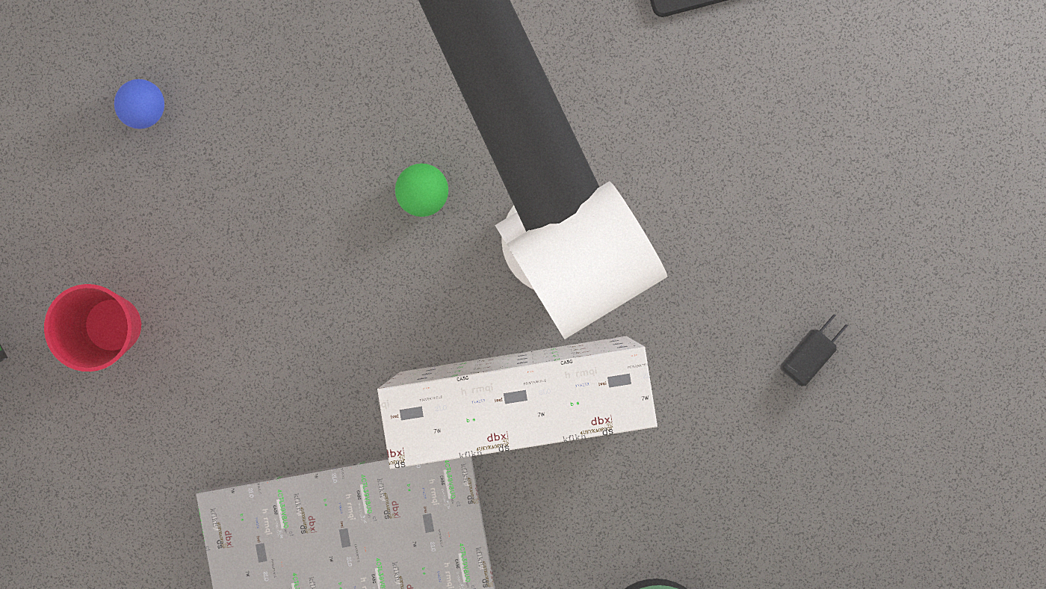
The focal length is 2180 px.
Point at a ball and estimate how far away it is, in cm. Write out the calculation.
Position in the image: (139, 104)
Edge pixels: (114, 104), (163, 104)
Span in pixels = 163 − 114 = 49 px
Physical span ≈ 3.9 cm
Distance from the camera = focal length × physical span / span in pixels = 2180 × 3.9 / 49 = 173.5 cm
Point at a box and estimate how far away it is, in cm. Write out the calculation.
Position in the image: (516, 401)
Edge pixels: (382, 422), (649, 380)
Span in pixels = √((649 − 382)² + (422 − 380)²) = 270 px
Physical span ≈ 18.6 cm
Distance from the camera = focal length × physical span / span in pixels = 2180 × 18.6 / 270 = 150.2 cm
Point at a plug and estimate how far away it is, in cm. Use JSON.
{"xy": [810, 355], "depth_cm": 174.5}
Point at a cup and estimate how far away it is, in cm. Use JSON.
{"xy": [90, 327], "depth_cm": 176.7}
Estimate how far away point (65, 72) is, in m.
1.769
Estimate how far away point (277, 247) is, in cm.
177.0
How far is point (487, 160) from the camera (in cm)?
176.9
